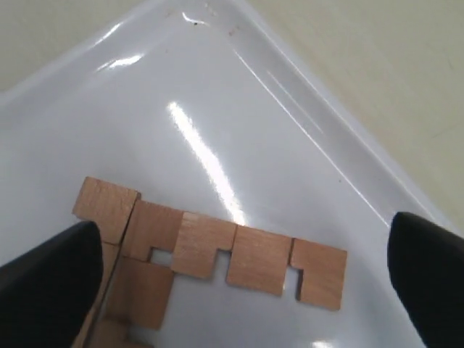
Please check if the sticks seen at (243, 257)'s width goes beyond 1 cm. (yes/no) Yes.
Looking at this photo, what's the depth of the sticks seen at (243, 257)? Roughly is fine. Approx. 16 cm.
